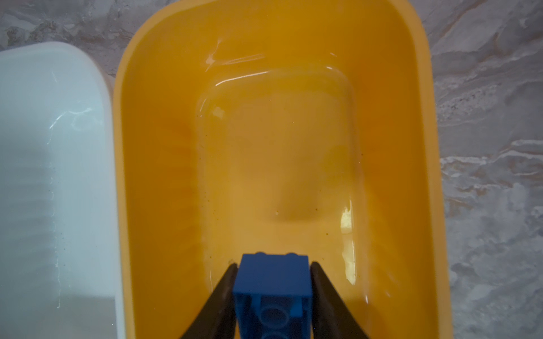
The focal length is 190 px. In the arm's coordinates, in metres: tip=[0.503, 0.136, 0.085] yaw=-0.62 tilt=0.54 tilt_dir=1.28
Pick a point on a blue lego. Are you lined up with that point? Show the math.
Blue lego: pixel (272, 292)
Going straight down, the gripper lands at: (271, 274)
Offset right in the image ~ 0.004 m
Offset up in the image ~ 0.004 m
Image right, in the arm's axes = (cos(yaw), sin(yaw)) = (cos(-0.62), sin(-0.62)) = (0.814, -0.581)
Image up, in the arm's axes = (-sin(yaw), cos(yaw)) = (0.581, 0.814)
Move = offset right * image right + offset up * image up = 0.004 * (0.814, -0.581) + 0.004 * (0.581, 0.814) = (0.006, 0.001) m
Goal = tip + move = (0.503, 0.136) + (0.006, 0.001) = (0.509, 0.137) m
Distance to move = sqrt(0.006**2 + 0.001**2) = 0.006 m
Lined up (within 0.02 m)? 0.006 < 0.02, so yes
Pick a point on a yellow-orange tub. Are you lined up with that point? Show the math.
Yellow-orange tub: pixel (276, 136)
Going straight down, the gripper lands at: (271, 274)
Offset right in the image ~ -0.007 m, ignoring height (the point only appears right of the landing spot because of the viewpoint)
Offset up in the image ~ 0.076 m
Image right, in the arm's axes = (cos(yaw), sin(yaw)) = (cos(-0.62), sin(-0.62)) = (0.814, -0.581)
Image up, in the arm's axes = (-sin(yaw), cos(yaw)) = (0.581, 0.814)
Move = offset right * image right + offset up * image up = -0.007 * (0.814, -0.581) + 0.076 * (0.581, 0.814) = (0.038, 0.066) m
Goal = tip + move = (0.503, 0.136) + (0.038, 0.066) = (0.541, 0.202) m
Distance to move = sqrt(0.038**2 + 0.066**2) = 0.076 m
Lined up (within 0.02 m)? 0.076 >= 0.02, so no
